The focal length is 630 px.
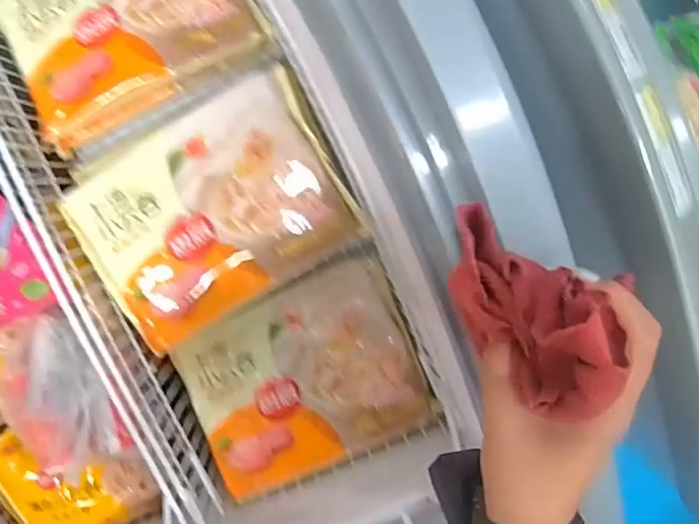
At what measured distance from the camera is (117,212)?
568 millimetres

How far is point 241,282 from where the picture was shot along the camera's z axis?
1.959 ft

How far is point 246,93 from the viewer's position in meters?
0.576

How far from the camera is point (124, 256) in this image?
57.2 centimetres

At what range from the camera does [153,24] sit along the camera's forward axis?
1.849 feet

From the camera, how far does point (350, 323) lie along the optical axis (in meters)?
0.652

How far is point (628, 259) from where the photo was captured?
41.9 centimetres

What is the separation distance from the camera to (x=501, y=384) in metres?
0.299
